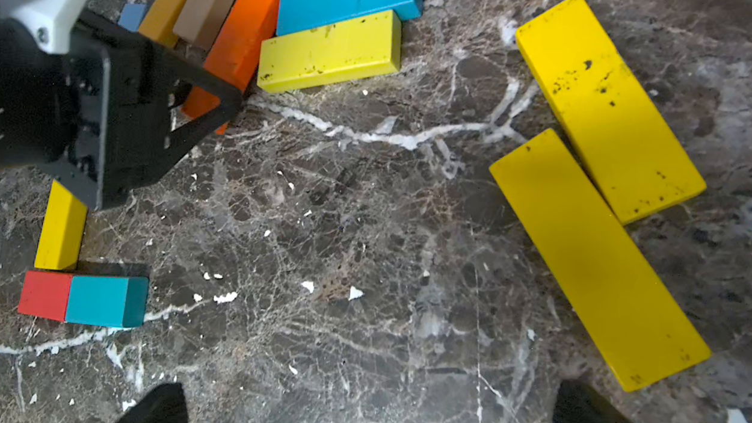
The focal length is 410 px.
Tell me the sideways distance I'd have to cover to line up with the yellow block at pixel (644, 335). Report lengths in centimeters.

right: 10 cm

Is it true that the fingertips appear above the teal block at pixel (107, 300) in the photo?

no

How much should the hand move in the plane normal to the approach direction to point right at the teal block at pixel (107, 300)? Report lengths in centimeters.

left: 17 cm, down: 10 cm

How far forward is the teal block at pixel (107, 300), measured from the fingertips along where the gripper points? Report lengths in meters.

0.14 m

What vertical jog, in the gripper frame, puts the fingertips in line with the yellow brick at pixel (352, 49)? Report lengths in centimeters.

up: 4 cm

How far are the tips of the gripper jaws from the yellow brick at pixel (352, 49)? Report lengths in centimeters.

17 cm

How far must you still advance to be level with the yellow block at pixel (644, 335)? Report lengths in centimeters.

4 cm

